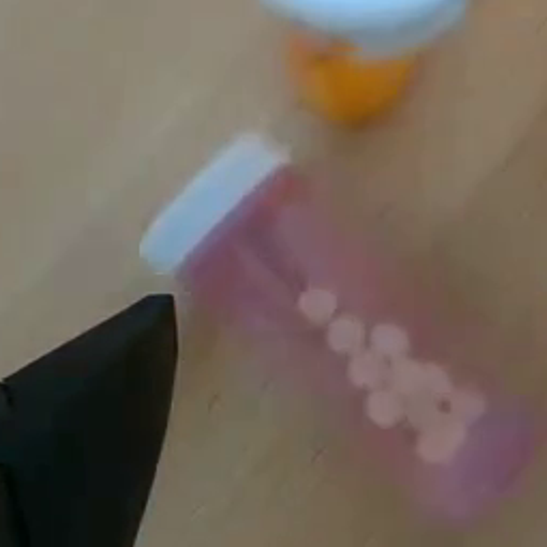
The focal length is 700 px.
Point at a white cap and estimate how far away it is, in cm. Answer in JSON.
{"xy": [254, 157], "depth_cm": 12.1}
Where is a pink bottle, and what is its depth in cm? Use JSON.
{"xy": [339, 324], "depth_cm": 11.8}
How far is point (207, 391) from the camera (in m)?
0.118
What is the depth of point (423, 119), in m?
0.120
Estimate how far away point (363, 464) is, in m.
0.116
